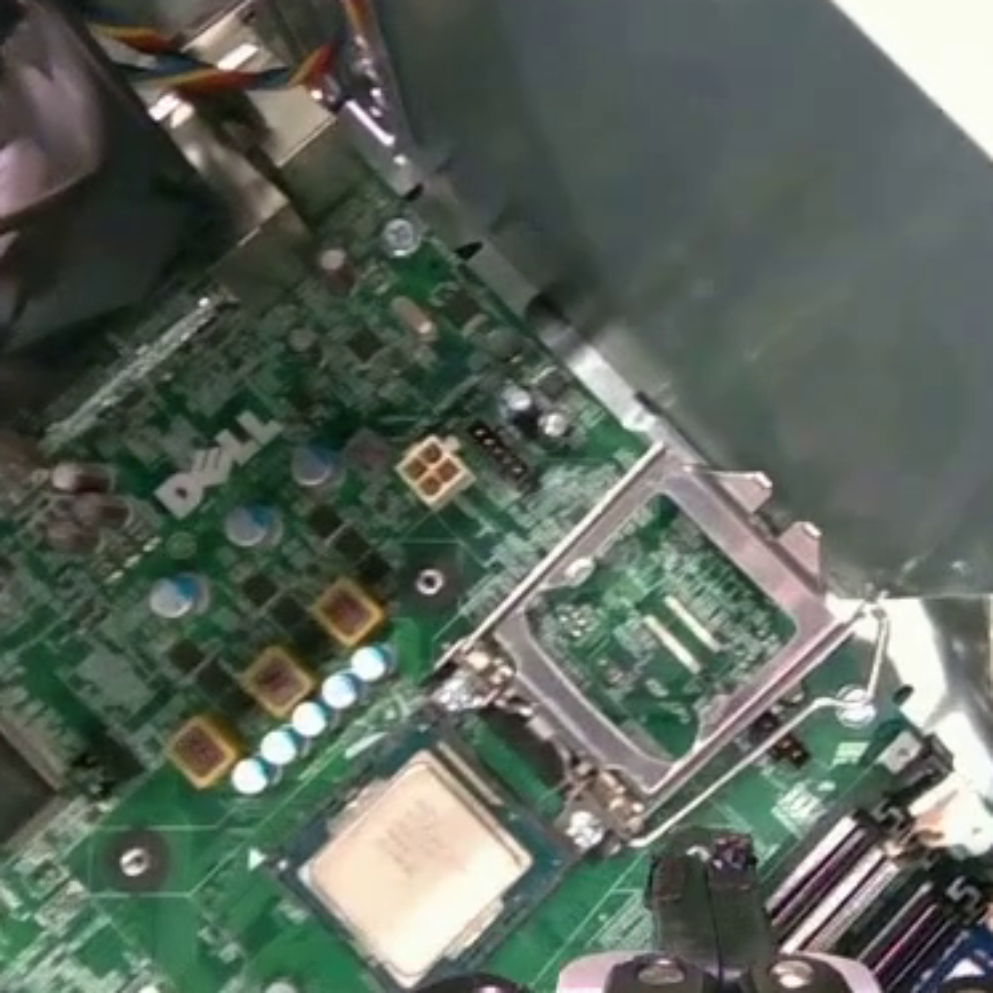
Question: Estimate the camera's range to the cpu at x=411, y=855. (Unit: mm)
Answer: about 196 mm

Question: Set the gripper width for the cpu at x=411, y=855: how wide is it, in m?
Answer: about 0.034 m

